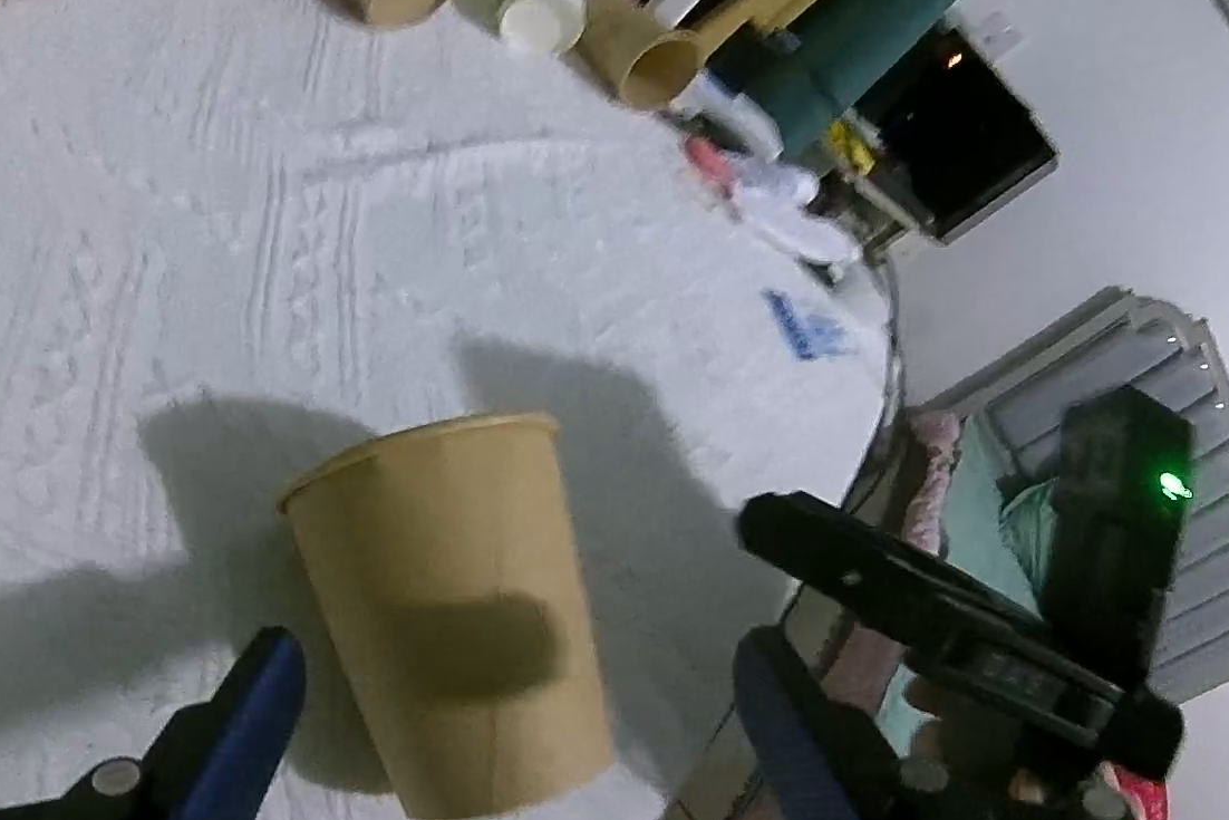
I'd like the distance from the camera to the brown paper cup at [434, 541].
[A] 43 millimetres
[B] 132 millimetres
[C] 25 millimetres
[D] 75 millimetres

B

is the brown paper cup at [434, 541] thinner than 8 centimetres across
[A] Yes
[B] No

A

